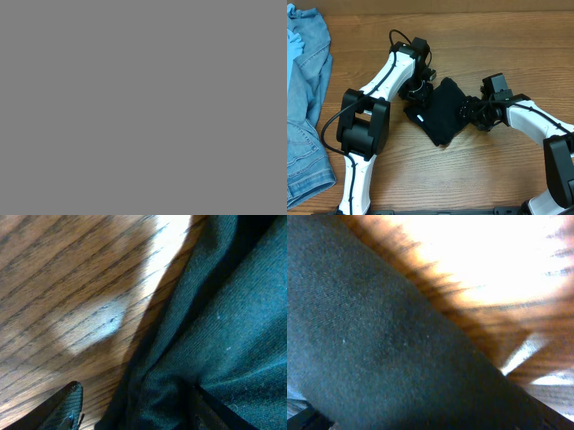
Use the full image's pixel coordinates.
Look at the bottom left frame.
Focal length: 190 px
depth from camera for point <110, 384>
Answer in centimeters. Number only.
11.3
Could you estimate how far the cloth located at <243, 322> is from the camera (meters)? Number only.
0.090
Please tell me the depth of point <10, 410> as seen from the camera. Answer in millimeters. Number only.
106
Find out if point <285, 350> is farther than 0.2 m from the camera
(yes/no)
No
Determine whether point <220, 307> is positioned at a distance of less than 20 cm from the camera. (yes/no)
Yes
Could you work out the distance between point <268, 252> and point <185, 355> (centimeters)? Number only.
5.4
